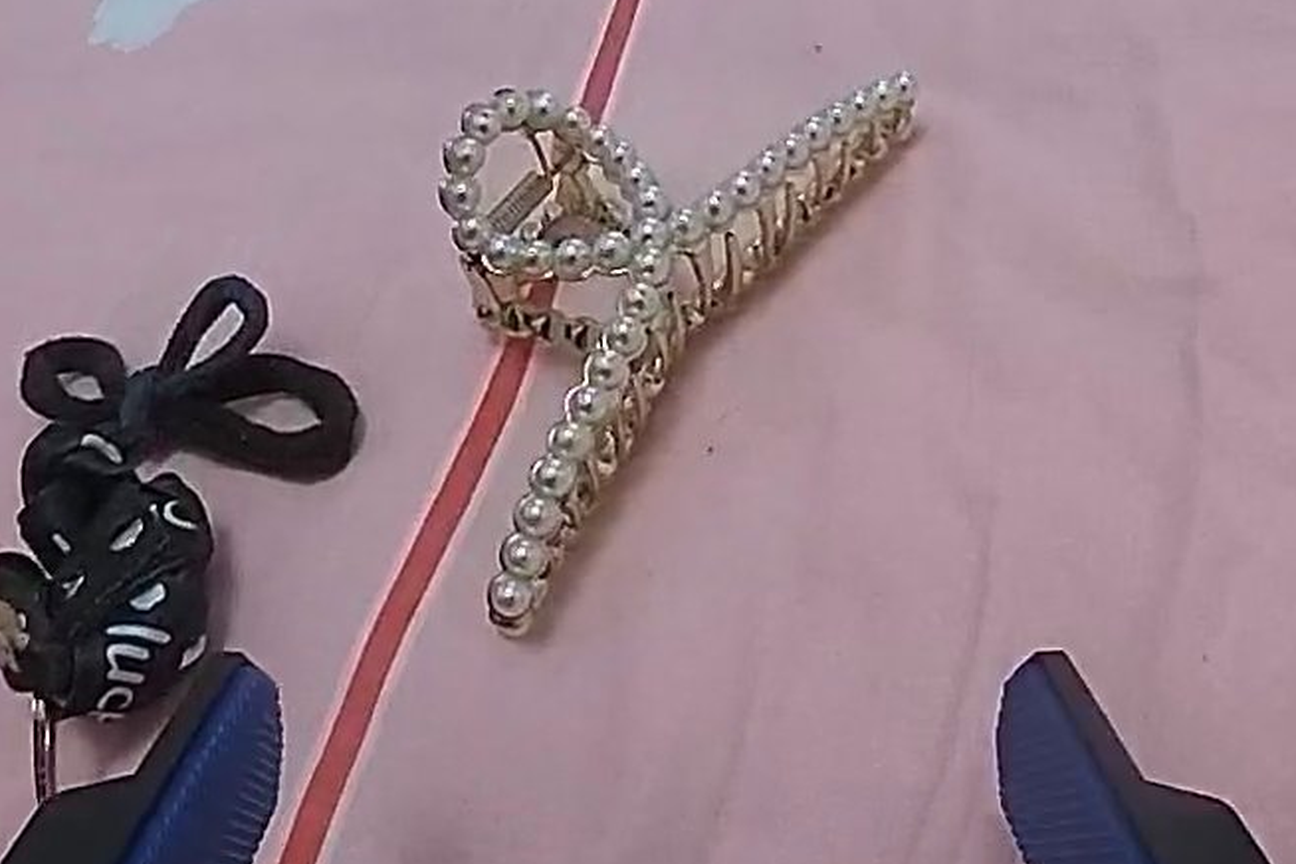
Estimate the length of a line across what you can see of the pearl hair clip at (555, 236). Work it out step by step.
Actual span ~ 5.0 cm
Opposite edges: (444, 151), (690, 341)
Apparent span = sqrt((690 - 444)**2 + (341 - 151)**2) = 311 px
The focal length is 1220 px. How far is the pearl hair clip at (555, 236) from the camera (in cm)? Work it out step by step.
Distance from the camera = focal length * actual span / apparent span = 1220 * 5.0 / 311 = 19.6 cm
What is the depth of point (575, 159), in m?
0.197
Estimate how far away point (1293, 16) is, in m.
0.199
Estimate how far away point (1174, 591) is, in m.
0.154
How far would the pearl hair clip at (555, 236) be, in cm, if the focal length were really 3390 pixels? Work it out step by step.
Distance from the camera = focal length * actual span / apparent span = 3390 * 5.0 / 311 = 54.5 cm
